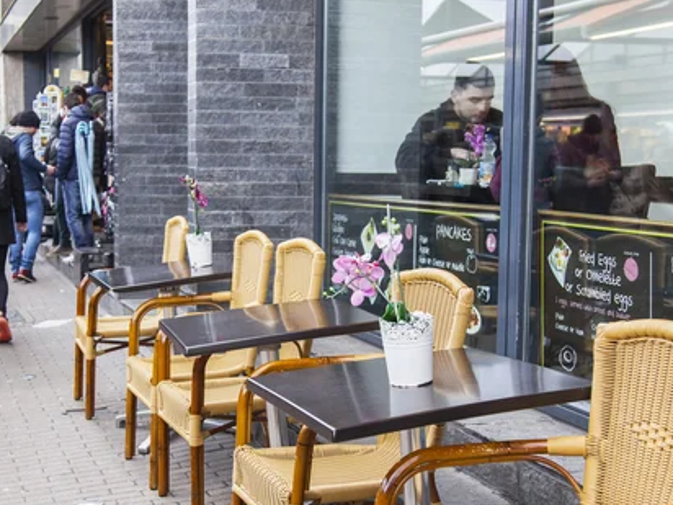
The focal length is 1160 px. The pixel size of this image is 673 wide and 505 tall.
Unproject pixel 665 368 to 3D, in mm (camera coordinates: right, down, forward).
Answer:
(768, 271, 2720)

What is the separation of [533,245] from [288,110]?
10.8 feet

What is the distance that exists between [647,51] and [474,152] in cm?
129

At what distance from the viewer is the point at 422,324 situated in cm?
330

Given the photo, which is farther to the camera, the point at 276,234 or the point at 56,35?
the point at 56,35

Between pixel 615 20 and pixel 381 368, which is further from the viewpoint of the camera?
pixel 615 20

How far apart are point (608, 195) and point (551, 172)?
0.39 metres

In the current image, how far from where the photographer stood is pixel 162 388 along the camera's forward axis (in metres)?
4.92

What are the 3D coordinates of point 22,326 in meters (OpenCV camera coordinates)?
(-2.65, 0.62, 9.74)

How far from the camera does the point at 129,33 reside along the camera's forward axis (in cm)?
1016

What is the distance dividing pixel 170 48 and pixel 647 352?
8045mm

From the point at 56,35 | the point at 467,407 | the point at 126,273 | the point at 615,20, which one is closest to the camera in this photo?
the point at 467,407

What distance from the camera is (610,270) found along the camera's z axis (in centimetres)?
513

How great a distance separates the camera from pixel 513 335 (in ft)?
18.8

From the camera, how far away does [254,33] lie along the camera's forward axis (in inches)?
330

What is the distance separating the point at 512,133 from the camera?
226 inches

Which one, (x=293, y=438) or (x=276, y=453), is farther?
(x=293, y=438)

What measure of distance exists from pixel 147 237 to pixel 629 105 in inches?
233

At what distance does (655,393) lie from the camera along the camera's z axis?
2.75 metres

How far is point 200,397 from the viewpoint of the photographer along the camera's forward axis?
14.5 feet

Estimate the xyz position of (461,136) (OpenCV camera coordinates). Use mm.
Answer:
(700, -649, 6523)

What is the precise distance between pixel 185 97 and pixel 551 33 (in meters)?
5.34

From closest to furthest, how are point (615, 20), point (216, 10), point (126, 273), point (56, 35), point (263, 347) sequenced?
point (263, 347) < point (615, 20) < point (126, 273) < point (216, 10) < point (56, 35)
